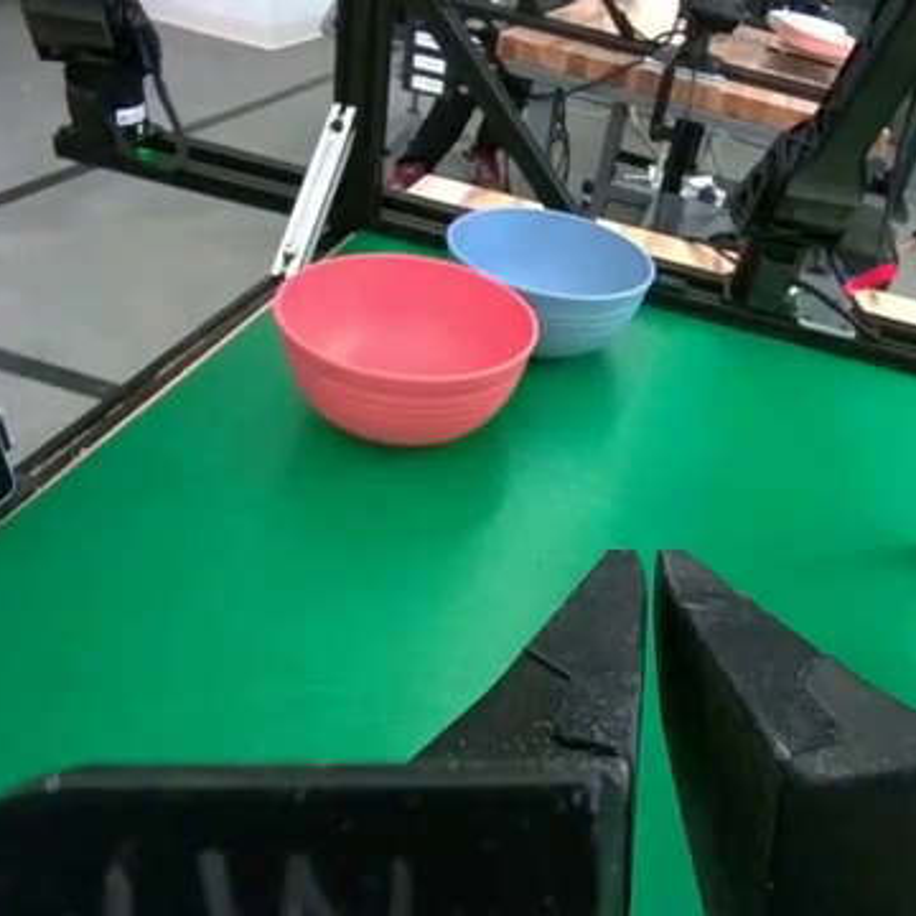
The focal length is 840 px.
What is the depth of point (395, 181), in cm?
82.3
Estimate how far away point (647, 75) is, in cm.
179.7
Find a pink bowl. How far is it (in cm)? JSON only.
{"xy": [413, 334], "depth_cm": 55.9}
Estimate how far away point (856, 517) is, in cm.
52.9
